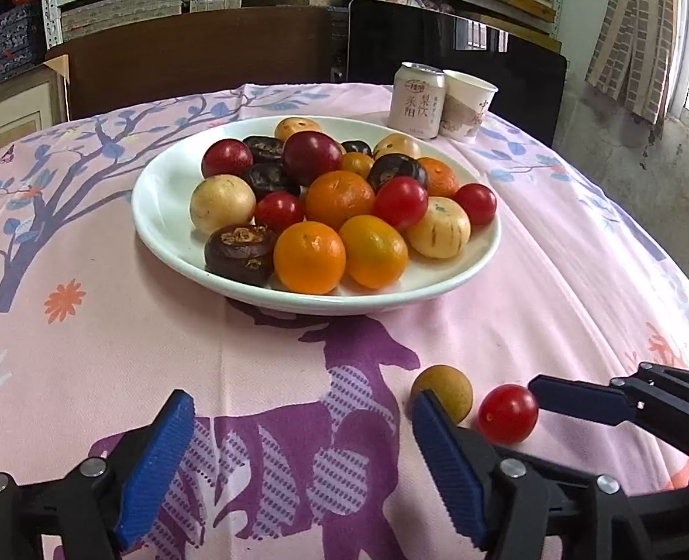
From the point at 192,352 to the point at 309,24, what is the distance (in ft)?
3.674

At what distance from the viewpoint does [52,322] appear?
0.160 metres

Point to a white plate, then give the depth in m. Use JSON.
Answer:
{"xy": [168, 223], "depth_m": 0.211}

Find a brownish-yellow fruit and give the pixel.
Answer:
(444,390)

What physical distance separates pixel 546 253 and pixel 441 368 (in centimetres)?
18.7

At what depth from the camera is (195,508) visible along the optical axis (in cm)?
11.2

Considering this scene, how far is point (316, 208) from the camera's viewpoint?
0.208 metres

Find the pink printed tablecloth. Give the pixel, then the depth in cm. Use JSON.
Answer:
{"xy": [16, 281], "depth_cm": 17.7}

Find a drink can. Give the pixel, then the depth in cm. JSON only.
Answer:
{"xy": [417, 100], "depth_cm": 38.3}

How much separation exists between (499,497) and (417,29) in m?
1.224

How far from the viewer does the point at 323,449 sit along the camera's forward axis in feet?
0.460

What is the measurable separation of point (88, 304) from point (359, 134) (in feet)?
0.920

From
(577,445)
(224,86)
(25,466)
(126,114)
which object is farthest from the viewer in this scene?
(224,86)

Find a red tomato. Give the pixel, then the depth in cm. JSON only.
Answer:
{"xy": [507, 413], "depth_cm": 13.9}

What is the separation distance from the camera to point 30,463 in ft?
0.333

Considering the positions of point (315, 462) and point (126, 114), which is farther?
point (126, 114)

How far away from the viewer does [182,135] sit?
1.170ft

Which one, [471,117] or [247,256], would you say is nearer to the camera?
[247,256]

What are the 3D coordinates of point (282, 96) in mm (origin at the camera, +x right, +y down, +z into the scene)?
(-85, -274, 480)

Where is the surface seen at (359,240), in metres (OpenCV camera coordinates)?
(0.008, -0.020, 0.183)

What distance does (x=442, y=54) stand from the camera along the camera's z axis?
1.001m

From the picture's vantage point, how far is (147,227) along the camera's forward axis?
17.5 cm

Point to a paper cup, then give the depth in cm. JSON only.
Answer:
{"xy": [470, 104], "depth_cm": 39.1}
